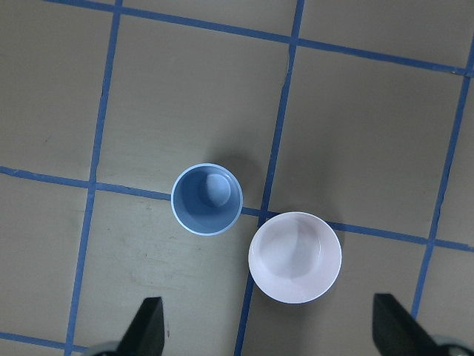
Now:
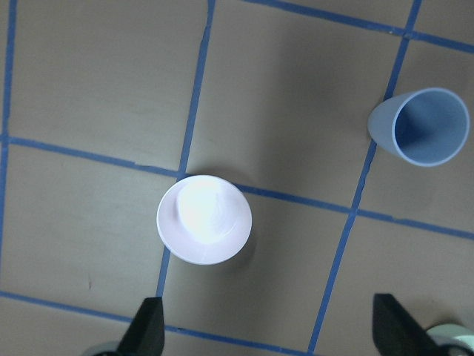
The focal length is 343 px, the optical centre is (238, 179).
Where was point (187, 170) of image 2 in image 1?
[269, 208]
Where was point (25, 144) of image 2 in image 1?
[111, 189]
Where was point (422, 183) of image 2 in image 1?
out of view
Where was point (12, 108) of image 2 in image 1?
[101, 156]
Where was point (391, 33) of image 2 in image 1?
[454, 72]
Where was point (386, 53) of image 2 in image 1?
[451, 92]
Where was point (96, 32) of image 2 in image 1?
[185, 83]
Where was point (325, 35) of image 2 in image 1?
[395, 78]
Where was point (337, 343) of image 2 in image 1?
out of view
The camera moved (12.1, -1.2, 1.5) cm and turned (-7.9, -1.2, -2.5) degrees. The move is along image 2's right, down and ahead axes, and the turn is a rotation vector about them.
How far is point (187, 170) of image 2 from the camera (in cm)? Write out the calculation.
Same point in image 1: (269, 208)
Lens distortion: small
Corrected for the turn = (269, 208) rotated by (7.9, 1.2, 2.5) degrees = (276, 162)
Disparity in x = 276 - 187 = 89 px
Pixels from centre = 276 - 238 = 38 px
Depth = (focal length * move right - pixels from centre * move ahead) / disparity = (343 * 12.1 - 38 * 1.5) / 89 = (4150.3 - 57) / 89 = 4093.3 / 89 = 46.0 cm
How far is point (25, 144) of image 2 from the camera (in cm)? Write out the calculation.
Same point in image 1: (111, 189)
Lens distortion: small
Corrected for the turn = (111, 189) rotated by (7.9, 1.2, 2.5) degrees = (119, 136)
Disparity in x = 119 - 25 = 94 px
Pixels from centre = 119 - 238 = -119 px
Depth = (focal length * move right - pixels from centre * move ahead) / disparity = (343 * 12.1 - (-119) * 1.5) / 94 = (4150.3 - (-178.5)) / 94 = 4328.8 / 94 = 46.1 cm
